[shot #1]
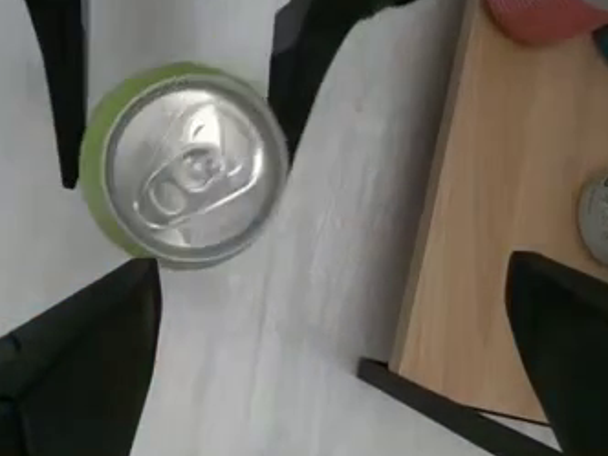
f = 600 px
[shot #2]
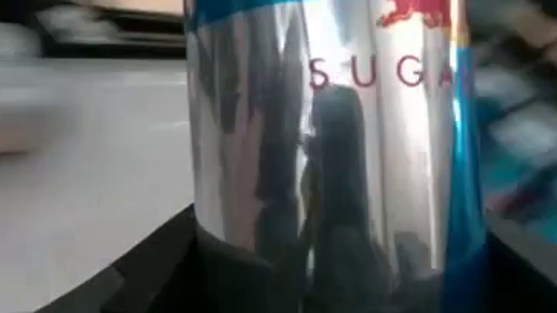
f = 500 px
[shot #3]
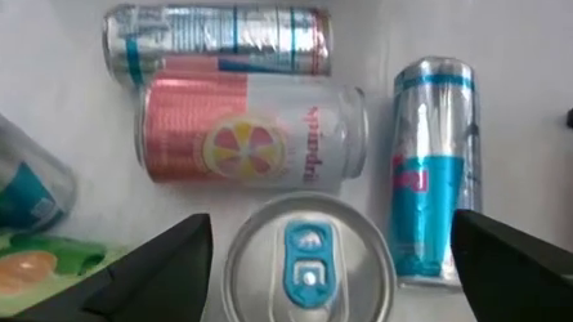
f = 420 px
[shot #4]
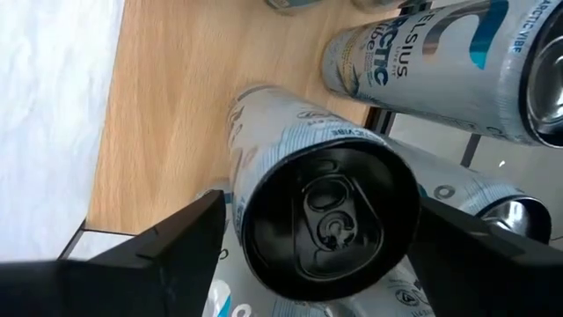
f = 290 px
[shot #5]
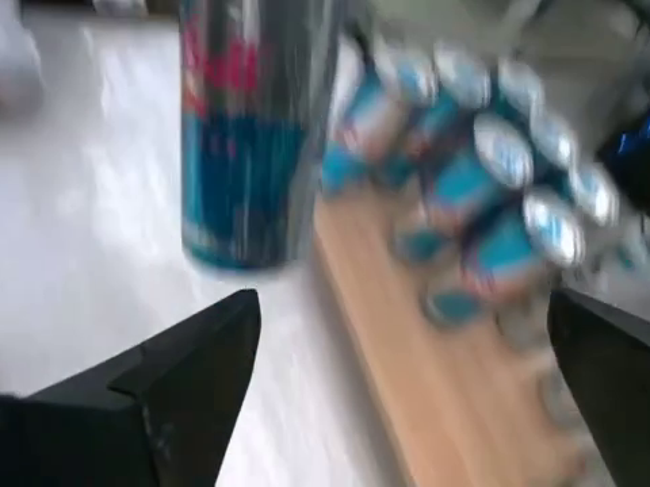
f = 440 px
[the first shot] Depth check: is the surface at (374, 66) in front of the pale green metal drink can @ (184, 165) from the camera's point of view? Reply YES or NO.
NO
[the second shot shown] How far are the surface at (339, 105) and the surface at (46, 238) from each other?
32 centimetres
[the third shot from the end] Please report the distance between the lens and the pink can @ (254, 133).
21 centimetres
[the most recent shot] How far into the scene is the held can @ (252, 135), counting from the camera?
16 centimetres
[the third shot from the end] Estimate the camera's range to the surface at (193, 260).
9 centimetres
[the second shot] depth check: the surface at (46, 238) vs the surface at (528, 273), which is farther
the surface at (46, 238)
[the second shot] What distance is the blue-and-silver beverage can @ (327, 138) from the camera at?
7 centimetres
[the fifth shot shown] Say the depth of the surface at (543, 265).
28 centimetres
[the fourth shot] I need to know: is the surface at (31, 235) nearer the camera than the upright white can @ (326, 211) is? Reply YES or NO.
NO
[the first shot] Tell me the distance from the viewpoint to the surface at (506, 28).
32 centimetres
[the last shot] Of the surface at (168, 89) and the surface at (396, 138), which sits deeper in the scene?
the surface at (168, 89)
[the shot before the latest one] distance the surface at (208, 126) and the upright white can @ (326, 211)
16 centimetres
